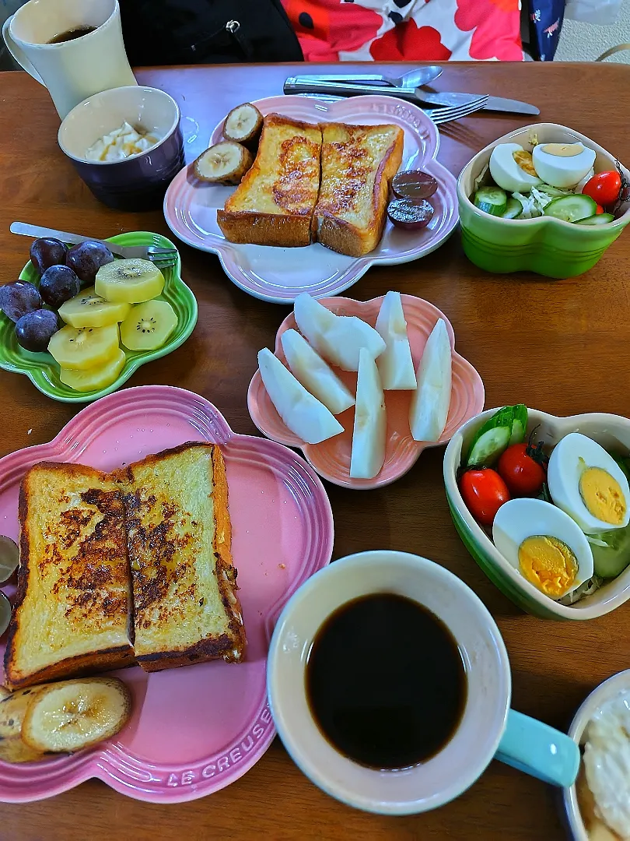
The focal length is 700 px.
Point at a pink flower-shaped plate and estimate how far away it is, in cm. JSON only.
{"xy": [317, 260], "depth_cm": 49.0}
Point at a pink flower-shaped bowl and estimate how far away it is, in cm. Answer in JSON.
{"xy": [395, 401], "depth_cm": 42.6}
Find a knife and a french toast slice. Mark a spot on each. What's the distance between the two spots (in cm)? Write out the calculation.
Knife: at (405, 93), depth ≈ 56.0 cm
French toast slice: at (182, 557), depth ≈ 37.8 cm
Difference in the image plane ≈ 36.4 cm
Depth difference = 56.0 - 37.8 = 18.2 cm
Straight-line distance = √(difference in the image plane² + depth difference²) = √(36.4² + 18.2²) = 40.7 cm
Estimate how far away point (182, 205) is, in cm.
51.9
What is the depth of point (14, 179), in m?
0.568
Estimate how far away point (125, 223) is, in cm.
53.2
